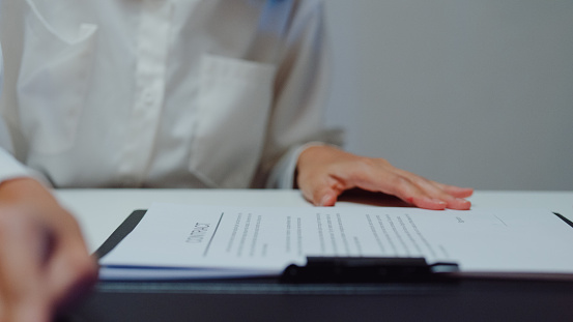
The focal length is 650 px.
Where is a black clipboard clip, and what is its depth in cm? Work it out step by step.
Pixel: (368, 269)
Edges: (283, 271), (457, 269)
Span in pixels = √((457 - 283)² + (271 - 269)²) = 174 px
True span ≈ 9.6 cm
Distance = focal length × true span / span in pixels = 650 × 9.6 / 174 = 35.9 cm
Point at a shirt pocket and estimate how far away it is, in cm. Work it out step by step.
Pixel: (230, 120)
Edges: (220, 186), (239, 60)
Span in pixels = √((239 - 220)² + (186 - 60)²) = 127 px
True span ≈ 13.5 cm
Distance = focal length × true span / span in pixels = 650 × 13.5 / 127 = 69.1 cm
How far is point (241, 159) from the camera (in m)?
0.718
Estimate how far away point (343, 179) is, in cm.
56.1
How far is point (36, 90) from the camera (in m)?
0.608
